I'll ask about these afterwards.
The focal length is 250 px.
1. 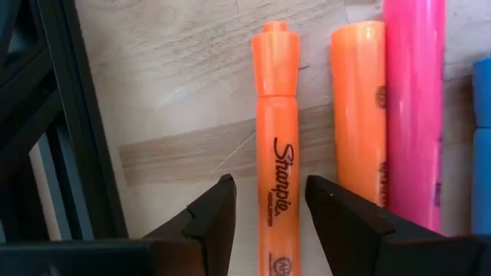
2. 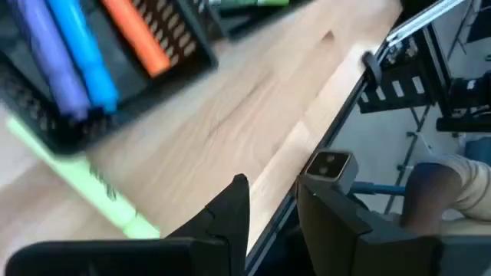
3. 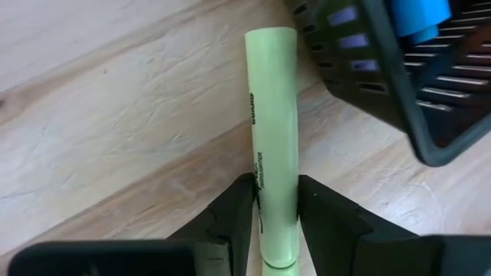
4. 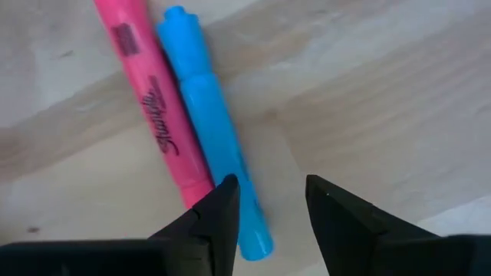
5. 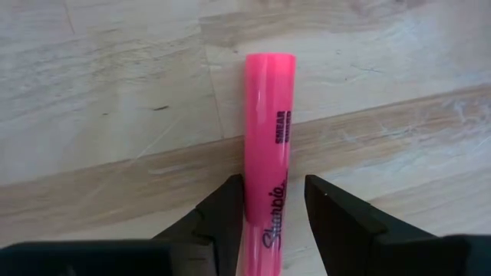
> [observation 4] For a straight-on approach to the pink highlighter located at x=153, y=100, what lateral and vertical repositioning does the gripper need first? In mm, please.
50 left and 36 up
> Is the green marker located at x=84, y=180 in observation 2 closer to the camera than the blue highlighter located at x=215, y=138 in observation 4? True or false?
false
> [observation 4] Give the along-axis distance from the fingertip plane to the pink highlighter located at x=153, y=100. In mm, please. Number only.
8
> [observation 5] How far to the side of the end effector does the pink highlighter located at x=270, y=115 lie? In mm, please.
2 left
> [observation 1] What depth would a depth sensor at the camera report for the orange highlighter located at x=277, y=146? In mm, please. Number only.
93
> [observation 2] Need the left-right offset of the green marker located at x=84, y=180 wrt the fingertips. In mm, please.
105 left
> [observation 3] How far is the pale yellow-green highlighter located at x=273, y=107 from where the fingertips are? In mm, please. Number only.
39
